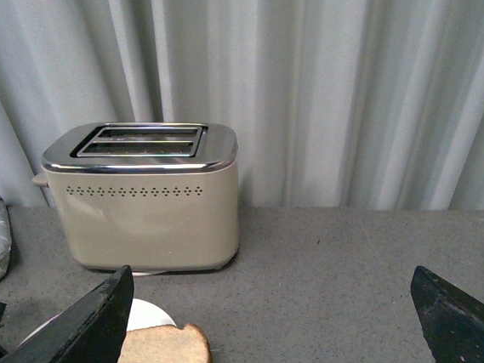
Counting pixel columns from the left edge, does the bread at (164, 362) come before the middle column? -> yes
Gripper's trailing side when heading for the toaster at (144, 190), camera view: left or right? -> right
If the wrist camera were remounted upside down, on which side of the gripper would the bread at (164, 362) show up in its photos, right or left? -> right
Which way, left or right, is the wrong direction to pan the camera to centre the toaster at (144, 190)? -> right
